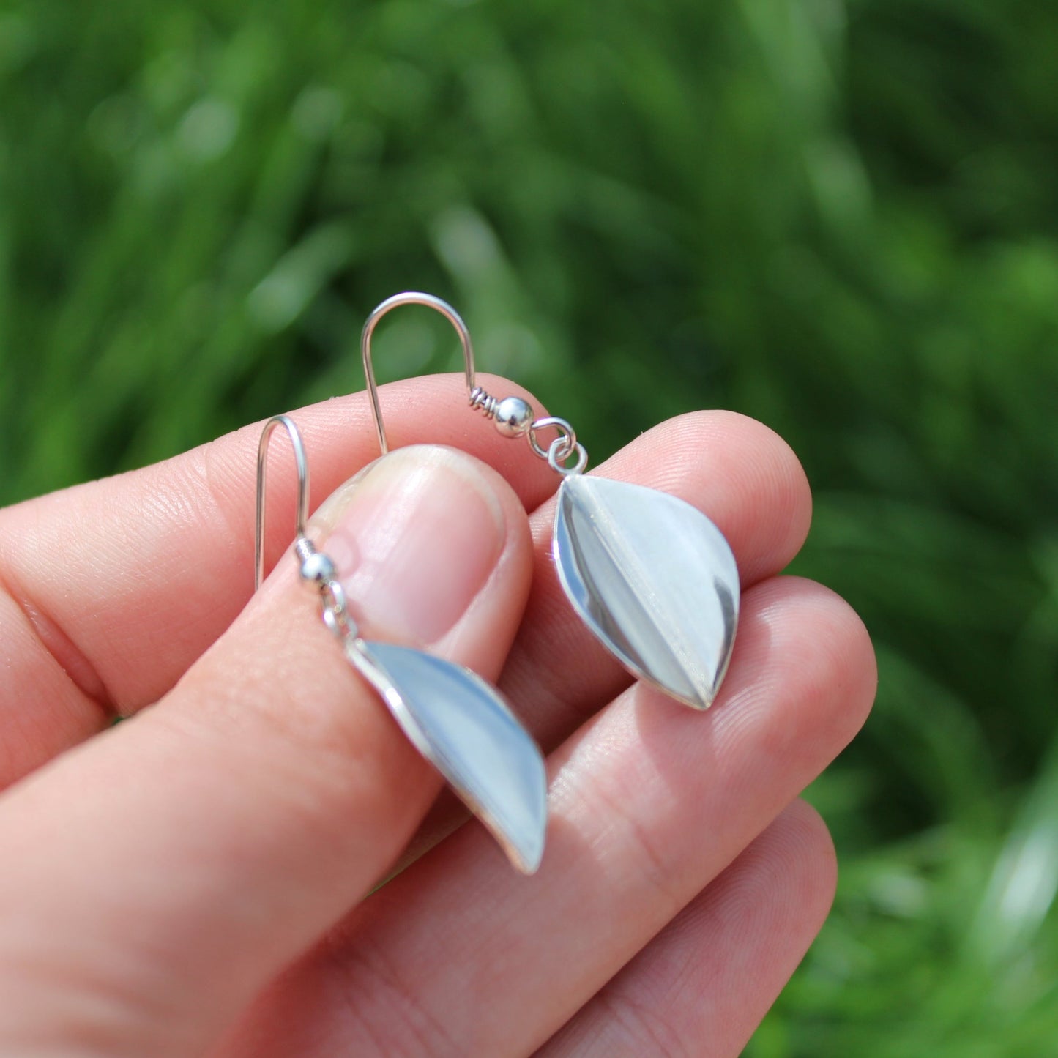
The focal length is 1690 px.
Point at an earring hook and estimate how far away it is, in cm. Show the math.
Location: (261, 487)
Opposite edges: (256, 589), (288, 417)
Apparent size = √((288 − 256)² + (589 − 417)²) = 175 px
Physical size ≈ 1.5 cm
Depth = focal length × physical size / apparent size = 1690 × 1.5 / 175 = 14.5 cm
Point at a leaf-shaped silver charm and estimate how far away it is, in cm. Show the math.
Location: (649, 582)
Opposite edges: (575, 474), (720, 684)
Apparent size = √((720 − 575)² + (684 − 474)²) = 255 px
Physical size ≈ 2.2 cm
Depth = focal length × physical size / apparent size = 1690 × 2.2 / 255 = 14.6 cm
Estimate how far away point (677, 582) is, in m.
0.146
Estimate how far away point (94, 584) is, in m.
0.160
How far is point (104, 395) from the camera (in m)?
0.203
